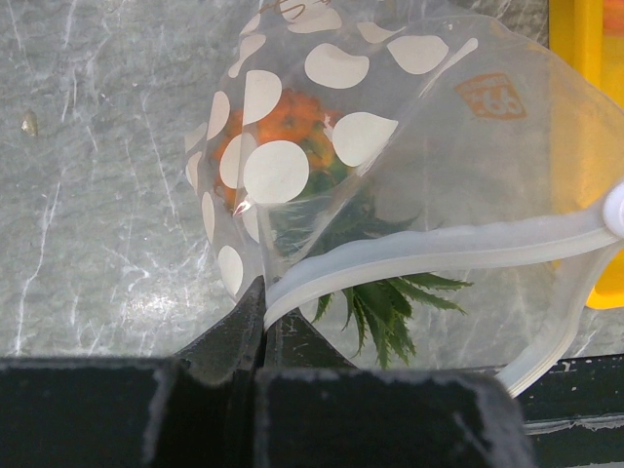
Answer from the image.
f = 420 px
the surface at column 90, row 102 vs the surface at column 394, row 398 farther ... surface at column 90, row 102
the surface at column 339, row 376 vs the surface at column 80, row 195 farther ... surface at column 80, row 195
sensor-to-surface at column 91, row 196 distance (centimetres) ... 34
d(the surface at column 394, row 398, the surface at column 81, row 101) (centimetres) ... 36
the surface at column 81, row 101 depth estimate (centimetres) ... 32
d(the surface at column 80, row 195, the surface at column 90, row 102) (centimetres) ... 7
